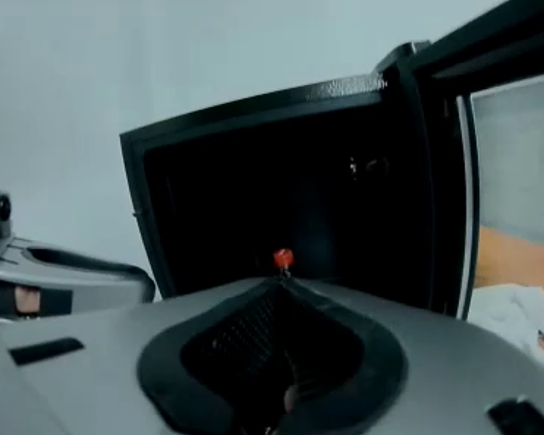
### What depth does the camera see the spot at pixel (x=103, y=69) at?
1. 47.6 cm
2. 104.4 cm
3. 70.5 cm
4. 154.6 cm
1

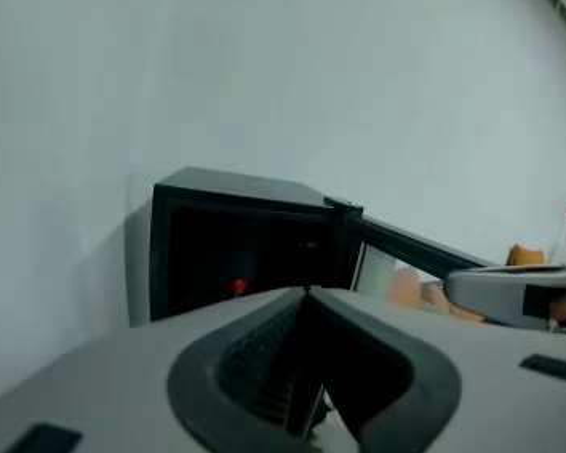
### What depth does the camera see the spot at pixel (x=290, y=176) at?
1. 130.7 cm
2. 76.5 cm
2

